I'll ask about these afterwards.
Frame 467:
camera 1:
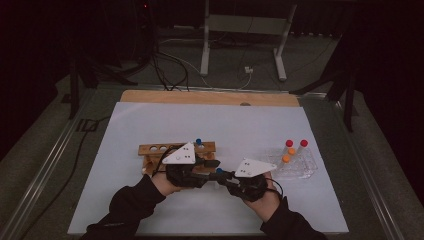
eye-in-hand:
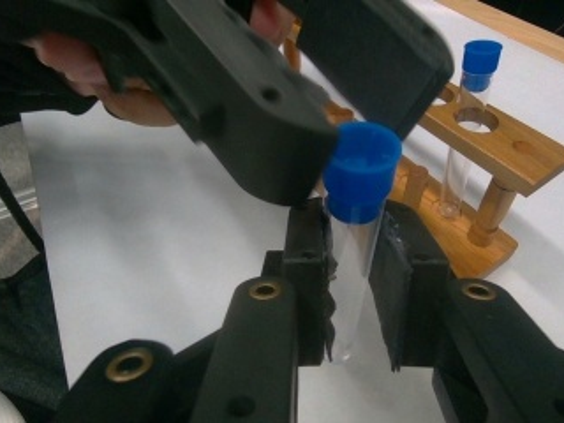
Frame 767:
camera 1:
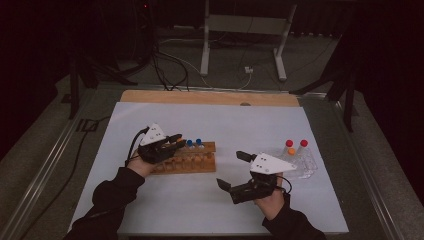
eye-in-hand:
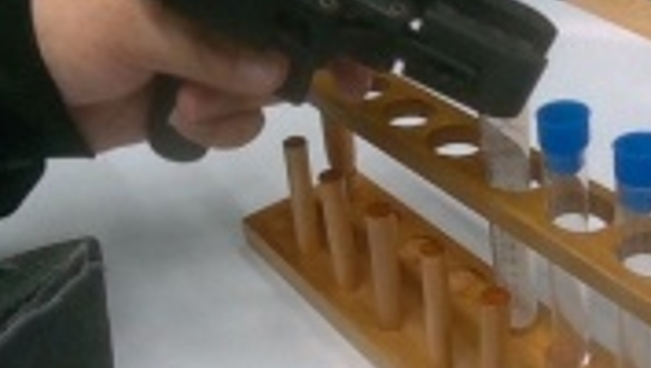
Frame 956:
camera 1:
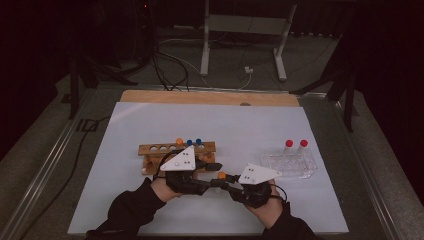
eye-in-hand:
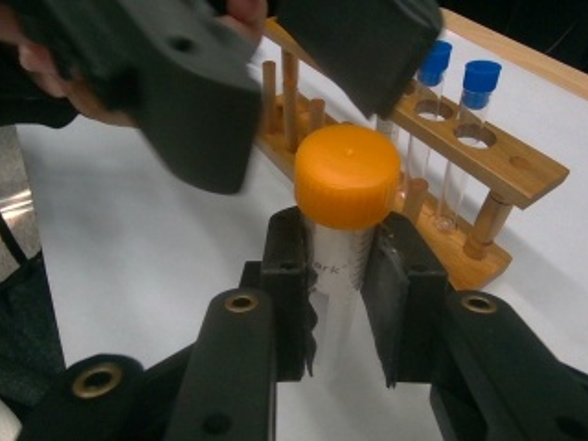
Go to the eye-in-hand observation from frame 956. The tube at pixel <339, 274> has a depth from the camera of 9 centimeters.
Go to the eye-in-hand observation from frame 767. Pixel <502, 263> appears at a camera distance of 29 centimeters.
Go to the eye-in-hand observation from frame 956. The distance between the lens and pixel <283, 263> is 8 centimeters.
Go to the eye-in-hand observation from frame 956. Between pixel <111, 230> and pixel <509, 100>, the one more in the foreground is pixel <111, 230>.
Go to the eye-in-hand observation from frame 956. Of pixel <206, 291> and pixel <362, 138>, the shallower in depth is pixel <362, 138>.
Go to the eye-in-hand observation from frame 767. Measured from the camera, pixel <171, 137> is 32 centimeters away.
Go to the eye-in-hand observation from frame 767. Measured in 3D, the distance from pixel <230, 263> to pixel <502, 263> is 15 centimeters.
